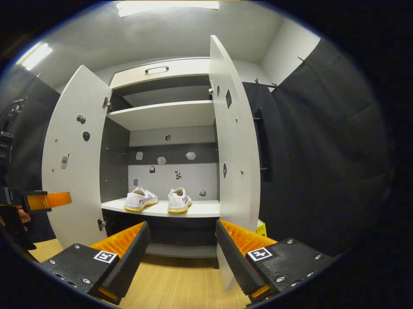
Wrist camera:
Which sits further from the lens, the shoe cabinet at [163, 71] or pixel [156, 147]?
It's pixel [156, 147].
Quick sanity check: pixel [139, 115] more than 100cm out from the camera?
no
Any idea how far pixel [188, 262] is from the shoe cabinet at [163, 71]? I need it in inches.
Roughly 39.8in in a straight line.
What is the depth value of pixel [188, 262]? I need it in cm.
Roughly 44.3cm from the viewpoint.
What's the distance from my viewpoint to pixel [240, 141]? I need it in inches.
9.4in, roughly.
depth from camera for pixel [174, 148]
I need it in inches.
Pixel [174, 148] sits about 30.6in away.
